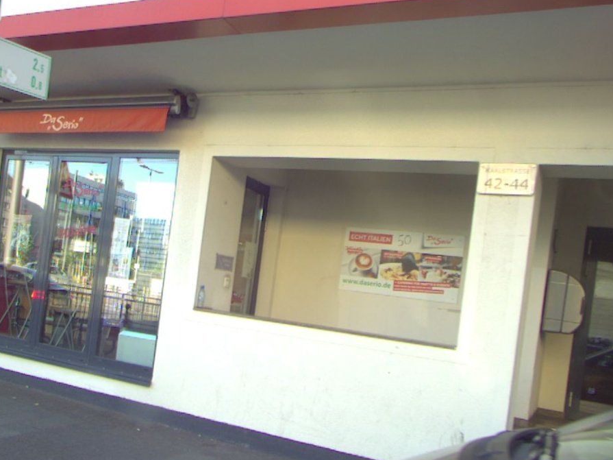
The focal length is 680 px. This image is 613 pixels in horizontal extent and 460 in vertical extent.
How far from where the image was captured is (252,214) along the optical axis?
346 inches

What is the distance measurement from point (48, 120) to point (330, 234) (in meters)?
3.56

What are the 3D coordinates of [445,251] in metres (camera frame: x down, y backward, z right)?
(0.26, -7.97, 1.52)

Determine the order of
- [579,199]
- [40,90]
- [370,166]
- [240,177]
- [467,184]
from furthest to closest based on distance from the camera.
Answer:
[579,199] → [467,184] → [240,177] → [370,166] → [40,90]

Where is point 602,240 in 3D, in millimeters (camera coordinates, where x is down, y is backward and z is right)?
(152, -8967, 3538)

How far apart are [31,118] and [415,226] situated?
4.51 m

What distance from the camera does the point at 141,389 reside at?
268 inches

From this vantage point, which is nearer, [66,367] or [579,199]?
[66,367]

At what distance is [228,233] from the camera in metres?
7.29

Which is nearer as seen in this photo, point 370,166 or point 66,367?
point 370,166

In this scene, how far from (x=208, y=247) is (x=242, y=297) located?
6.02 ft

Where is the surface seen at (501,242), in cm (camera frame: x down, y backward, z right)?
(11, -583, 154)

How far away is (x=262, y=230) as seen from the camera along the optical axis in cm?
855

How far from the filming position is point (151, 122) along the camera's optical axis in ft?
22.0

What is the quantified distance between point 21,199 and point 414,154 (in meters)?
5.09

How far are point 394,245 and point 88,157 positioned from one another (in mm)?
3671

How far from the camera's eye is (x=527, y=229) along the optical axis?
5763 mm

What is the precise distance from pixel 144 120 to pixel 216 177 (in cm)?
91

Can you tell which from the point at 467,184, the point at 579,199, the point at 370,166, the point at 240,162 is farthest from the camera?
the point at 579,199

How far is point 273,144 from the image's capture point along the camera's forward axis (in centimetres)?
661

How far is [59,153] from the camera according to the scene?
25.1 ft

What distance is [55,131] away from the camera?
7.13 meters

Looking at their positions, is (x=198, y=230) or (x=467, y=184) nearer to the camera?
(x=198, y=230)
